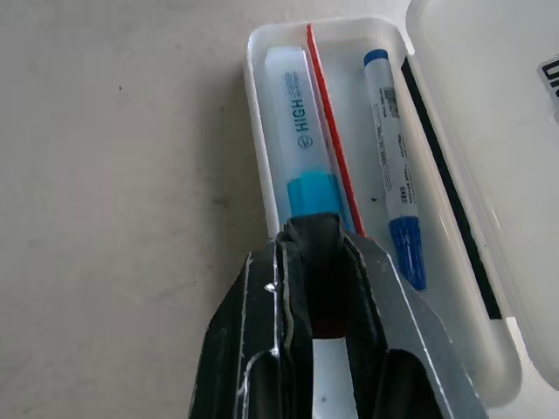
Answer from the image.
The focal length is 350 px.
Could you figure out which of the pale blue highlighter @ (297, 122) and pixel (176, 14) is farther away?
pixel (176, 14)

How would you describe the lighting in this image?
Dim and fairly soft.

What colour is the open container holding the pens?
The open container is white.

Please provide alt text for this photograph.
A dark gripper reaches over an open case containing writing instruments on a plain, pale surface.

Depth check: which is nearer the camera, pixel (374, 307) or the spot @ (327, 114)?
pixel (374, 307)

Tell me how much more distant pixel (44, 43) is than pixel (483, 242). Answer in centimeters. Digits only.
5.4

